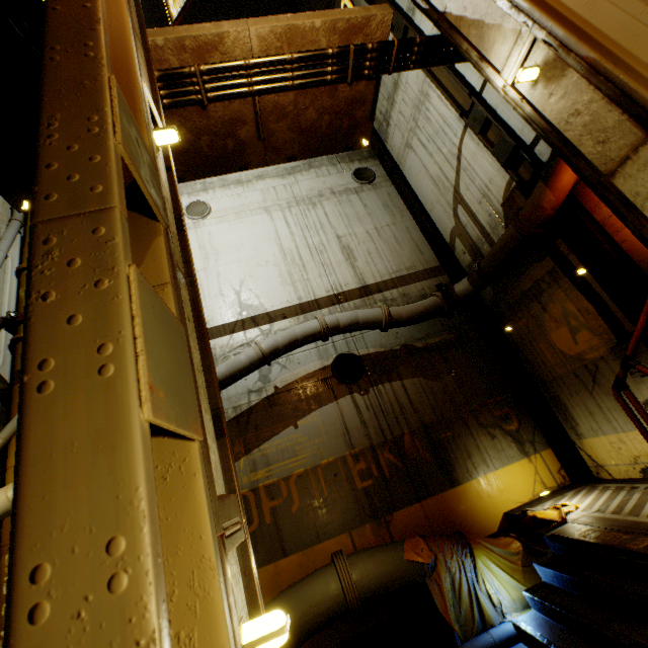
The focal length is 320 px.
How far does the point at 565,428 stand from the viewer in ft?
23.8

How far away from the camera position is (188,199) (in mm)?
10492

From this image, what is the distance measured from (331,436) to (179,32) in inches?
288

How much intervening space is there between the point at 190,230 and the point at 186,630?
10.5 meters

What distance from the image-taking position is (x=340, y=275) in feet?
30.9

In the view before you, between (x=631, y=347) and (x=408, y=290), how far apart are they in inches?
230

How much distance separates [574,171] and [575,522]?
5183 mm

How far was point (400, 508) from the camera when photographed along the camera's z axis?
687cm

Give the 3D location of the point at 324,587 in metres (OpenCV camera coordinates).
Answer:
(0.01, 4.28, 5.26)

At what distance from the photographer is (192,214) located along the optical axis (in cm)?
1016

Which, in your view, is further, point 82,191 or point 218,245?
point 218,245

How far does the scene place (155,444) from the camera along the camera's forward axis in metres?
1.12

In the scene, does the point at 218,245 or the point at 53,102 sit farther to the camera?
the point at 218,245

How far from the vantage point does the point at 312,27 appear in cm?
427

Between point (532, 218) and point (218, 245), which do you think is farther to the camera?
point (218, 245)

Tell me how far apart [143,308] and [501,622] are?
6.90 metres

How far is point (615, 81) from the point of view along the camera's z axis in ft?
7.79

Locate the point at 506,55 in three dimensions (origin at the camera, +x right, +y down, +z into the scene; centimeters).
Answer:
(190, -280, 337)

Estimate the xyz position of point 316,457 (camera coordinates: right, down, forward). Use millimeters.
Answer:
(-170, 2979, 7250)

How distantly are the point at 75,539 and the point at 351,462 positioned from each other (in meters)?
7.20

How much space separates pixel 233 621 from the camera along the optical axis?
3.43ft

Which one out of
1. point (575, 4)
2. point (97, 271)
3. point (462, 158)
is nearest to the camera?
point (97, 271)

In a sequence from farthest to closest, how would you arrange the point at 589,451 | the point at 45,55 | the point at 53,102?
1. the point at 589,451
2. the point at 45,55
3. the point at 53,102
